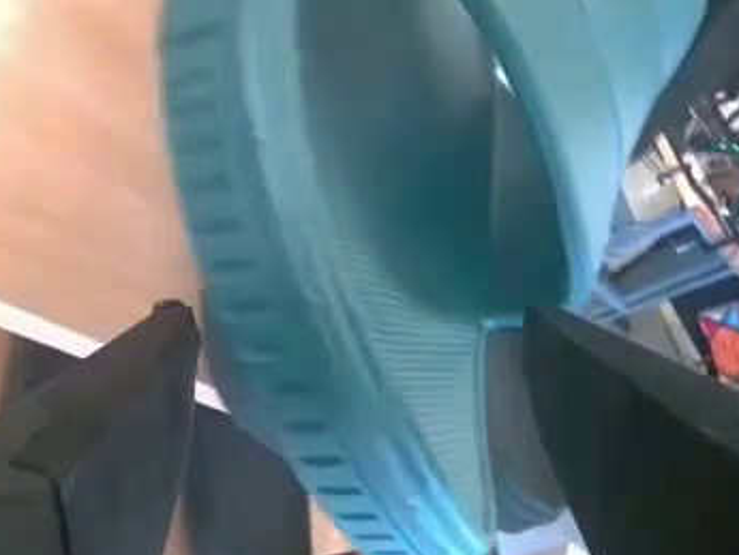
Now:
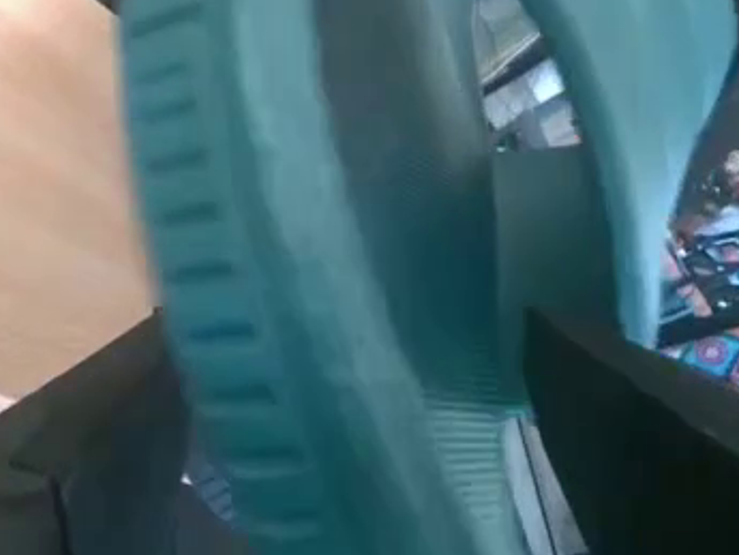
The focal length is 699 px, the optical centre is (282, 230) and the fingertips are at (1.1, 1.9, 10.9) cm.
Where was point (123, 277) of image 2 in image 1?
[148, 208]
